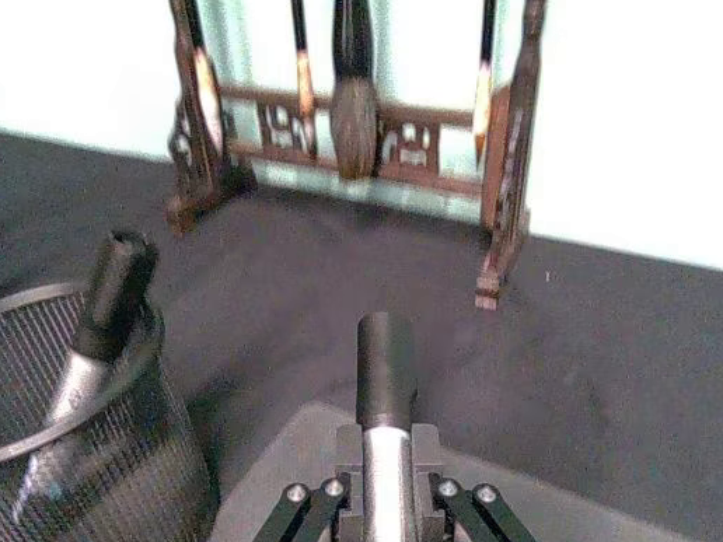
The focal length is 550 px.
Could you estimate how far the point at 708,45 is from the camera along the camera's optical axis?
1.002ft

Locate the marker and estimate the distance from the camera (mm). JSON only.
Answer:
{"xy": [386, 405], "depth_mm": 160}

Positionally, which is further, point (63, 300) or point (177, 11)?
point (177, 11)

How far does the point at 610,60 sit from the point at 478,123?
0.09 m

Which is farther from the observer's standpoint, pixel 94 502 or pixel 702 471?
pixel 702 471

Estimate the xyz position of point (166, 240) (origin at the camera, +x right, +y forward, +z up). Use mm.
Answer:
(-156, 439, 25)

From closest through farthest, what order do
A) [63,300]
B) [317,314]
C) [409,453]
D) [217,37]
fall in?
[409,453], [63,300], [317,314], [217,37]

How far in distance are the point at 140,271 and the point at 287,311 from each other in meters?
0.17

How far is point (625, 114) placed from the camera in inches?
13.52

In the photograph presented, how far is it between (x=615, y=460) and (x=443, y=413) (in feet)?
0.26

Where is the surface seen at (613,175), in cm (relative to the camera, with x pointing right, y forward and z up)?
(16.8, 36.6, 6.4)

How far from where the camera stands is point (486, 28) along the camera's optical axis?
29.5 cm

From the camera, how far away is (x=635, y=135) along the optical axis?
347mm

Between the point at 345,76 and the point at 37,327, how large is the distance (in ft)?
0.70

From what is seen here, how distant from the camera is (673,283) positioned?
0.35 metres

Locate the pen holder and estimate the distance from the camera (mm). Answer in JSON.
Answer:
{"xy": [41, 490], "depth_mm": 164}

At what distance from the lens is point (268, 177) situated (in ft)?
1.68

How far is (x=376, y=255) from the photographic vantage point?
40.1cm

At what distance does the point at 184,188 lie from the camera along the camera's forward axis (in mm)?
440
